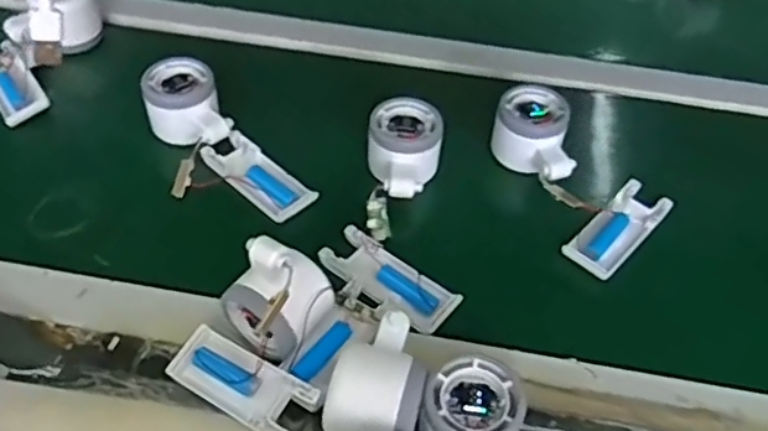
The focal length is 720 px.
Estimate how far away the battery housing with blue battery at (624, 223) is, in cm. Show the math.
Edge pixels: (667, 197), (595, 276)
True size ≈ 8.5 cm
Size in pixels = √((667 − 595)² + (276 − 197)²) = 107 px
Depth = focal length × true size / size in pixels = 720 × 8.5 / 107 = 57.2 cm
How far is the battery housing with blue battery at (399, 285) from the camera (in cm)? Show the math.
Edge pixels: (324, 247), (439, 326)
True size ≈ 10.2 cm
Size in pixels = √((439 − 324)² + (326 − 247)²) = 140 px
Depth = focal length × true size / size in pixels = 720 × 10.2 / 140 = 52.5 cm
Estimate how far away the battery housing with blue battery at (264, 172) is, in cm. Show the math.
Edge pixels: (204, 146), (293, 215)
True size ≈ 9.3 cm
Size in pixels = √((293 − 204)² + (215 − 146)²) = 113 px
Depth = focal length × true size / size in pixels = 720 × 9.3 / 113 = 59.3 cm
